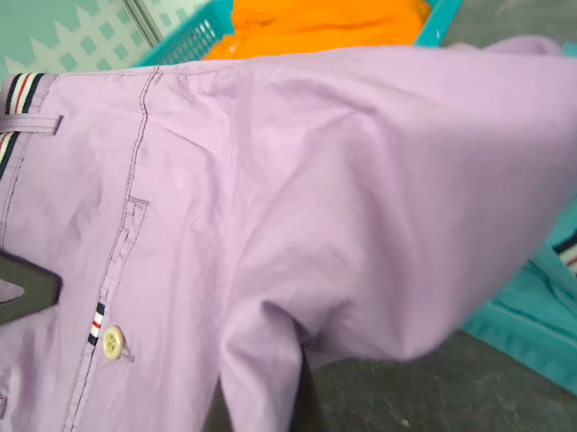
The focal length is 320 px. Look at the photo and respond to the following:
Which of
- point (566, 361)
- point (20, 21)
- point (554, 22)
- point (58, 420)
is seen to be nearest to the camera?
point (58, 420)

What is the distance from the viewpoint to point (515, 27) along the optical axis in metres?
0.377

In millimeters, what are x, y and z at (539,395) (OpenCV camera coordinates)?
(134, 90, 188)

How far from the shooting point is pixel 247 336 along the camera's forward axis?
0.261ft

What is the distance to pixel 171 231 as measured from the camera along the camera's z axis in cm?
16.6

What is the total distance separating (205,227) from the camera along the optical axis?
158 millimetres

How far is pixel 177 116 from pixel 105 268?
0.298 ft

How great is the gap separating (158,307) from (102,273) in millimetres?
44

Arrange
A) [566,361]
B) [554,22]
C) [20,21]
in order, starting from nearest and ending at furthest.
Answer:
[566,361]
[554,22]
[20,21]

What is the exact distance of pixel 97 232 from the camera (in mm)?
180

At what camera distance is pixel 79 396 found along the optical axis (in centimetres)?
15.9

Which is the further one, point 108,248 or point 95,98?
point 95,98

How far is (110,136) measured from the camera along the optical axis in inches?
7.45

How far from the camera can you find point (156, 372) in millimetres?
146

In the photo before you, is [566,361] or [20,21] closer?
[566,361]

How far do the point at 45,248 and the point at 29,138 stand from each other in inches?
2.72

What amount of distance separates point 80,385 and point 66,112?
0.155 m

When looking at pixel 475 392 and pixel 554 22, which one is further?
pixel 554 22

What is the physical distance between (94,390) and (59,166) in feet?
0.410

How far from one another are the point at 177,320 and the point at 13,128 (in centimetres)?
16.7

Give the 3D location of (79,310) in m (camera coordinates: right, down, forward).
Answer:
(-0.117, 0.049, 0.170)

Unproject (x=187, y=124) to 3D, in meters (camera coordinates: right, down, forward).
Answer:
(-0.060, -0.050, 0.179)

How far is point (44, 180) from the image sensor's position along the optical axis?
0.607 ft
